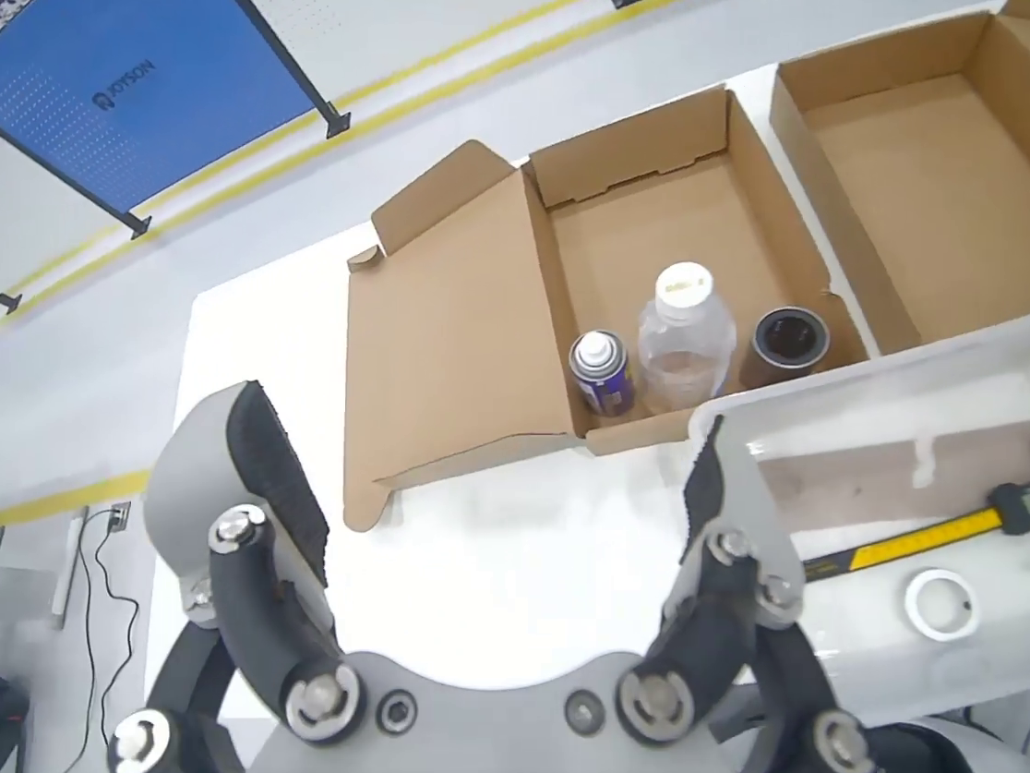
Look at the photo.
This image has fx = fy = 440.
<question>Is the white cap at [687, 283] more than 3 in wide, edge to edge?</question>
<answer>No.</answer>
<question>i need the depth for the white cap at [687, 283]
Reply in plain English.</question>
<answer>The white cap at [687, 283] sits 9.4 in from the camera.</answer>
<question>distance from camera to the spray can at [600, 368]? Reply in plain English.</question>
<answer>Relative to the camera, the spray can at [600, 368] sits at a depth of 13.1 in.</answer>
